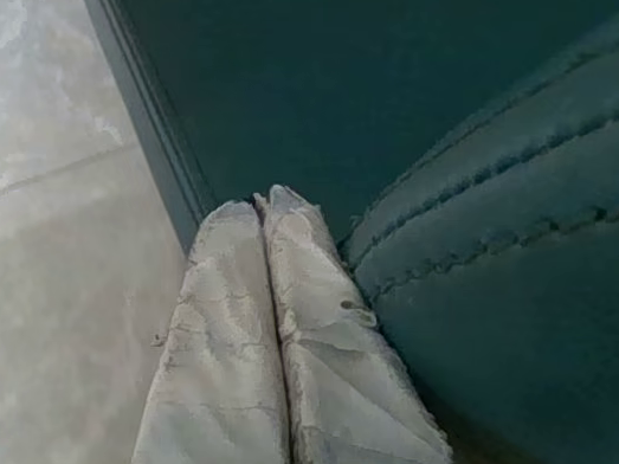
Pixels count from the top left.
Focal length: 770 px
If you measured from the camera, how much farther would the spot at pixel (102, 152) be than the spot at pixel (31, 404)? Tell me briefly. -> About 18.1 cm further away.
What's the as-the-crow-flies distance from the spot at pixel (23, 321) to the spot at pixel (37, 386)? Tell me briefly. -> Approximately 8.7 cm.
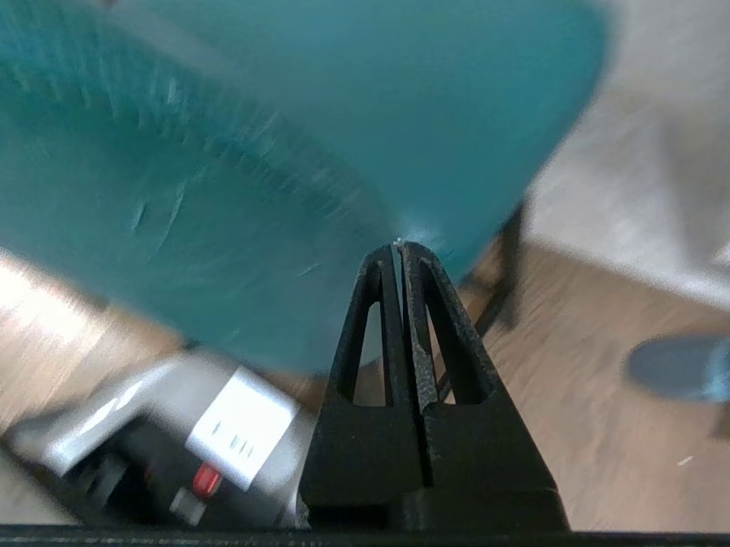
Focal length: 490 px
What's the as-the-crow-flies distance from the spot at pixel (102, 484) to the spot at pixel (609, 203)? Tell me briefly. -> Approximately 102.3 cm.
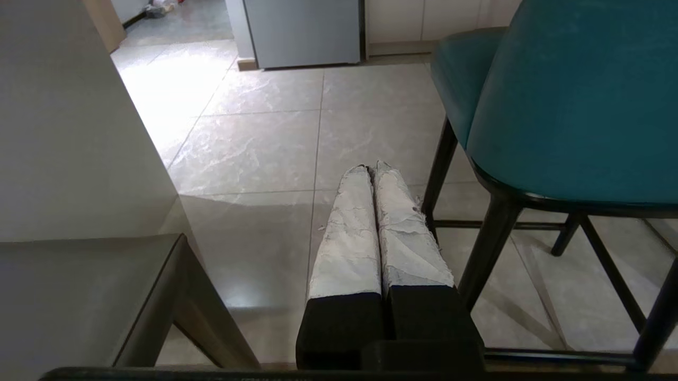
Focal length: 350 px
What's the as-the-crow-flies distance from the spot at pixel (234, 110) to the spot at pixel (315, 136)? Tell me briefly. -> Approximately 51.2 cm.
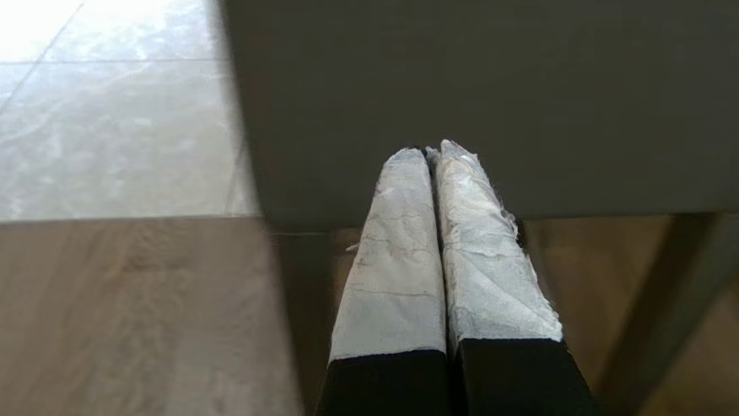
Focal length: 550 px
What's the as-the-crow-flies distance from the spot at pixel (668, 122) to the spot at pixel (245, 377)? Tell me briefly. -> Approximately 74.3 cm.
